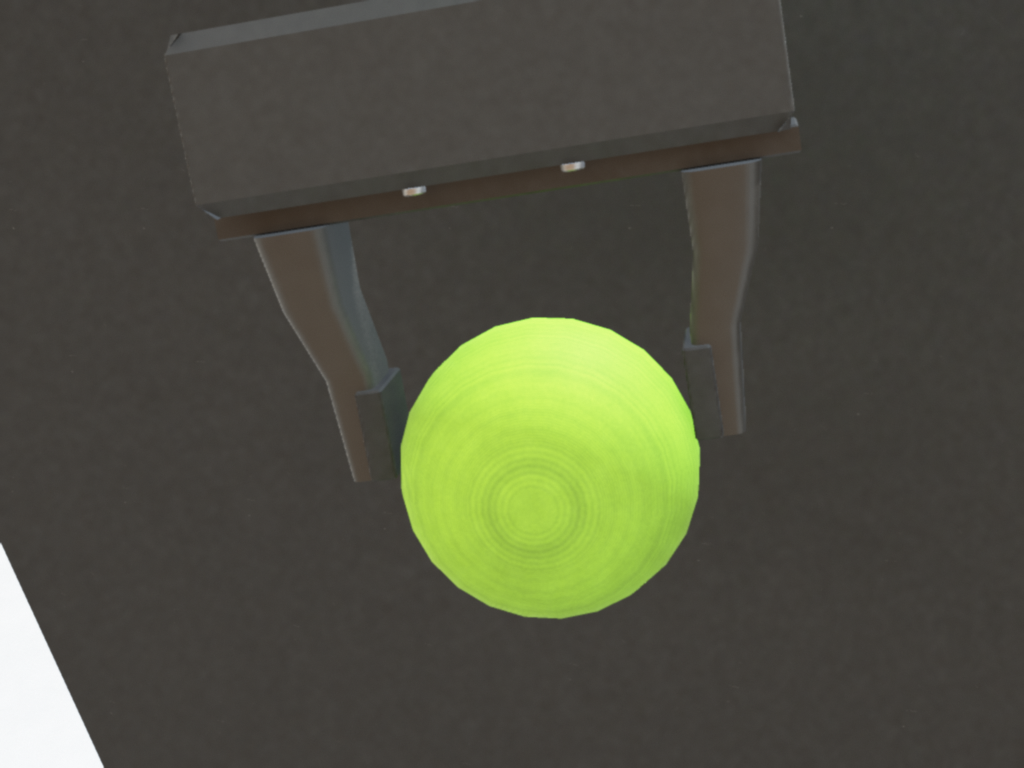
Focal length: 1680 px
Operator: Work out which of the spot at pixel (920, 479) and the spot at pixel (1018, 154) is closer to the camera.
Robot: spot at pixel (1018, 154)
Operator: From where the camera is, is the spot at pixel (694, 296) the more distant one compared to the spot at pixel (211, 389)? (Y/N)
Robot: N
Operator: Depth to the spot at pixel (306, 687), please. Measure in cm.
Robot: 69.8
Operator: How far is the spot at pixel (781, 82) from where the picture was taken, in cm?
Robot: 33.4
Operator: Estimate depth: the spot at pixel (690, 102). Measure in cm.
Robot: 33.7
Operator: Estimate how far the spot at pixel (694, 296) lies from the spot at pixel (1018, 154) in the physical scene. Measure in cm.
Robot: 13.0
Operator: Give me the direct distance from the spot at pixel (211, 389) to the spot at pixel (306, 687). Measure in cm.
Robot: 14.7
